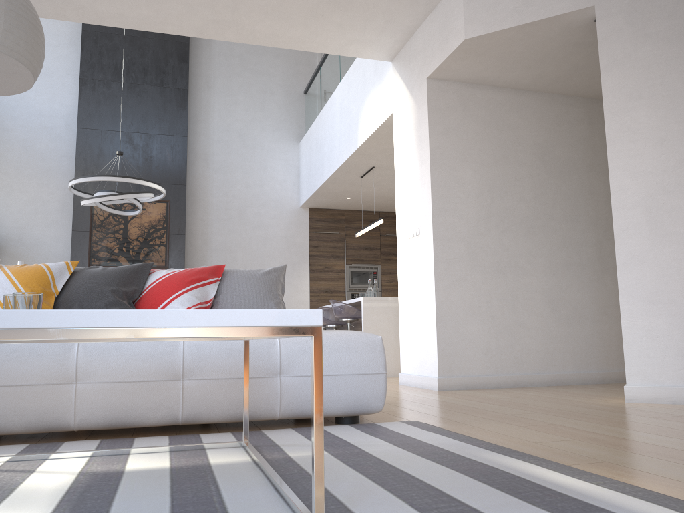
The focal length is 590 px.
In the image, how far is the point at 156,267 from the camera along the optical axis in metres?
8.31

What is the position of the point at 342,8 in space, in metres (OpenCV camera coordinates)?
(0.00, -1.97, 4.70)

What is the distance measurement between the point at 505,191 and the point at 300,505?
405cm

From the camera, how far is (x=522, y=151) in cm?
500

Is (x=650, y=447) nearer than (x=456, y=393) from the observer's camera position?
Yes

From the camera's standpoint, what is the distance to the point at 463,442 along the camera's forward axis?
7.02ft

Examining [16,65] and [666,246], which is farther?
[666,246]

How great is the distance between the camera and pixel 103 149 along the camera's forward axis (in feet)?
27.4

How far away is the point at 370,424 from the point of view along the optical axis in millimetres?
2643

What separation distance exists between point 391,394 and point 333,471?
261 centimetres

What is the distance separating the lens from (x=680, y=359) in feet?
11.0

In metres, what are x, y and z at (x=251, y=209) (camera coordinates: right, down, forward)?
(-1.40, -0.73, 9.17)

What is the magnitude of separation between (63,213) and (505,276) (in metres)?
6.43

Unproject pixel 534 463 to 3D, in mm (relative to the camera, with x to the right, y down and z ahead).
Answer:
(569, 613, 1749)

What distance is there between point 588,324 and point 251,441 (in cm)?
363

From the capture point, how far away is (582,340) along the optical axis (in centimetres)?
491

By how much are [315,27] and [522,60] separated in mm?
1719

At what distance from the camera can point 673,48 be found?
11.7 feet

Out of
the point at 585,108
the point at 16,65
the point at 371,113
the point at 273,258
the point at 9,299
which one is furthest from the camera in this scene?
the point at 273,258

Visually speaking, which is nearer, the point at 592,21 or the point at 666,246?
the point at 666,246

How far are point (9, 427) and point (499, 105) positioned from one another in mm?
4242

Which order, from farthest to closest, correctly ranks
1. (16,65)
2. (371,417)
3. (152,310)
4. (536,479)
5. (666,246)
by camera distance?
(666,246)
(371,417)
(16,65)
(536,479)
(152,310)

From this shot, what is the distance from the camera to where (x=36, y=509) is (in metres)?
1.35
